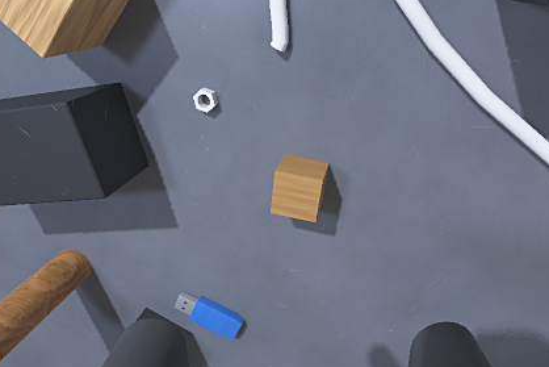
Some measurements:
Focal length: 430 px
Operator: How far is the nut @ 209,95 in front of your fingers, counting only the gripper's forward direction? A rough figure will do.
Robot: 143 millimeters
Operator: Distance and direction, both horizontal and vertical, from the gripper's aim to the nut @ 209,95? A rough figure will do.
Robot: Left 44 millimeters; up 38 millimeters
Operator: Check whether the spot at 237,120 sits less than 200 millimeters away from the jaw tips.
Robot: Yes
Operator: Going 50 millimeters along the direction the fingers point: short of the box @ 32,147 still?
Robot: Yes
Operator: Which side would I find the box @ 32,147 on relative to my fingers, left or right?
Robot: Left
Operator: Which side would I find the plug @ 210,315 on relative to my fingers, left or right?
Robot: Left
Operator: Move the jaws to point at the spot at 162,138: how far each way? A rough figure will do.
Robot: Left 73 millimeters; up 15 millimeters
Operator: Is it the cylinder @ 24,308 or the cube @ 298,187 that's closer to the gripper fingers?
Robot: The cube
